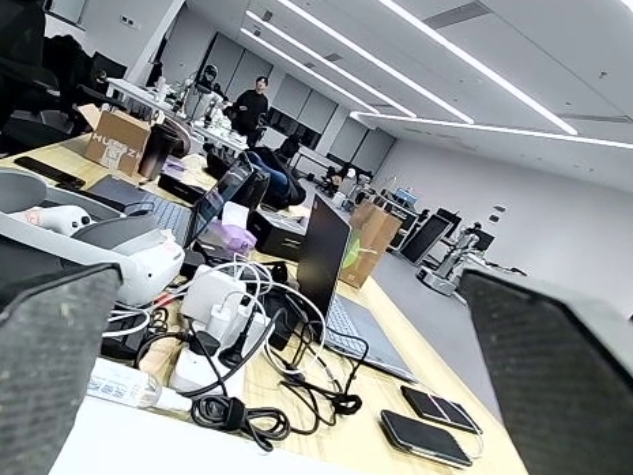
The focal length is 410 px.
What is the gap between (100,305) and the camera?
81 millimetres

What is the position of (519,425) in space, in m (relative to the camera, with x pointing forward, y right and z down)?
(0.075, 0.036, 0.034)

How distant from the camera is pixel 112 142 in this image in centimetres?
113.4

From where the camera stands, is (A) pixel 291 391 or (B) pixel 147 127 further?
(B) pixel 147 127

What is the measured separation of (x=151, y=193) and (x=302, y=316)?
59.5 centimetres

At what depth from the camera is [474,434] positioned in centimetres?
77.4

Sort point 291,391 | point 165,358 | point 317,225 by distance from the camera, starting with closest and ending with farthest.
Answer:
point 165,358 < point 291,391 < point 317,225

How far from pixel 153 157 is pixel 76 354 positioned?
1.286m

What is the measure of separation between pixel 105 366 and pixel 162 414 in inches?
3.22

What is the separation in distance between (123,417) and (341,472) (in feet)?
0.848

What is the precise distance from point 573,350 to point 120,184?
1.148 meters

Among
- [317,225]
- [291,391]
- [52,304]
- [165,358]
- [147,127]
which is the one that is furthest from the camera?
[147,127]

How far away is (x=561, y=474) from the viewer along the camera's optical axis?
6.4 cm

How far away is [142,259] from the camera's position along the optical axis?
1.646 feet

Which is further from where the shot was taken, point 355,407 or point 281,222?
point 281,222

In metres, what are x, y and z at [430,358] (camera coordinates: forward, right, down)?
(1.071, 0.296, 0.315)

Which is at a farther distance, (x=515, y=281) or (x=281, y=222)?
(x=281, y=222)

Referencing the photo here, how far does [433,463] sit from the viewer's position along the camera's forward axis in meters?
0.619

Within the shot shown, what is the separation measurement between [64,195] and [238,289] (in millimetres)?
323

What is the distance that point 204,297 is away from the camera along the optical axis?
0.573 m

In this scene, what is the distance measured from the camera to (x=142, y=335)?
1.631 ft

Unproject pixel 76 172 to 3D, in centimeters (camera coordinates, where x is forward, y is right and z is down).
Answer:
(100.2, -59.3, -16.1)

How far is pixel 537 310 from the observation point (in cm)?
7.1
